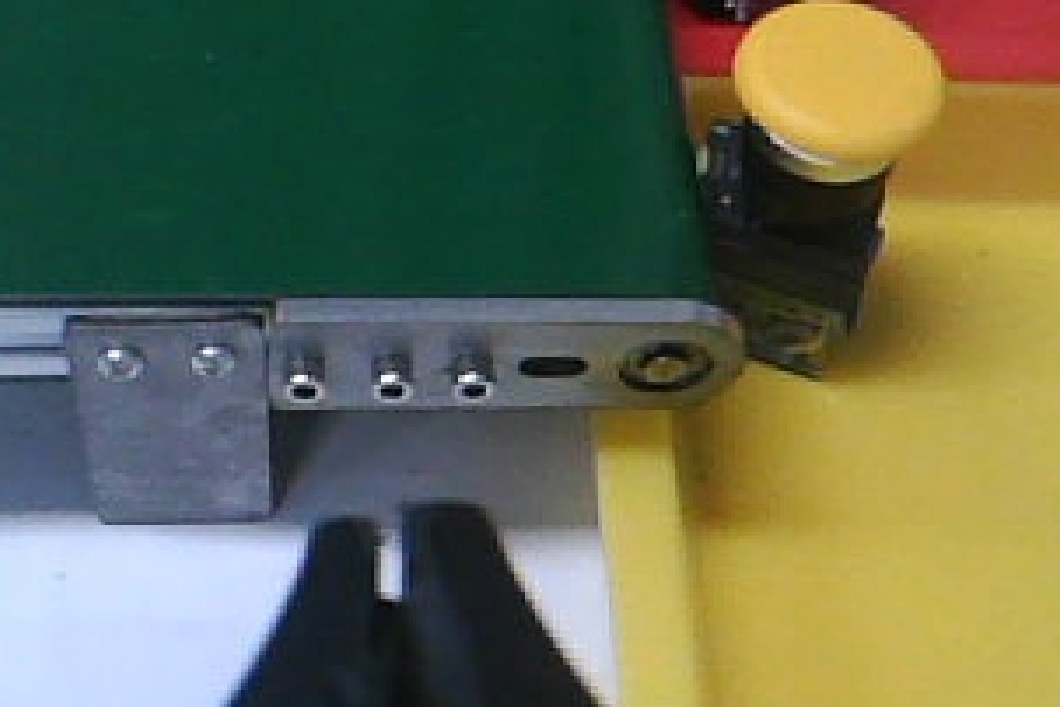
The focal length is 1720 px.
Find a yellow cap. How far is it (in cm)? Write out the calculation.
Location: (841, 78)
Edges: (774, 15), (905, 146)
Size in pixels = sqrt((905 - 774)^2 + (146 - 15)^2) = 185 px
True size: about 3.5 cm
Depth = focal length * true size / size in pixels = 1720 * 3.5 / 185 = 32.5 cm
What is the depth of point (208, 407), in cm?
30.1
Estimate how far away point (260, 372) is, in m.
0.292
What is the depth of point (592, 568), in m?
0.334
